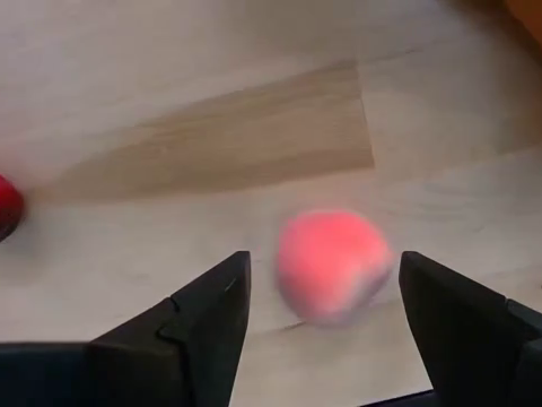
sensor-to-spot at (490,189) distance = 0.111 m
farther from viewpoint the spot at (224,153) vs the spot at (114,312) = The spot at (114,312)
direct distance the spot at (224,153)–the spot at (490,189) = 0.084 m
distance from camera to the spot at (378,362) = 0.142 m
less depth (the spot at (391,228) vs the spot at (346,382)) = The spot at (391,228)
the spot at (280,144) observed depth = 0.107 m
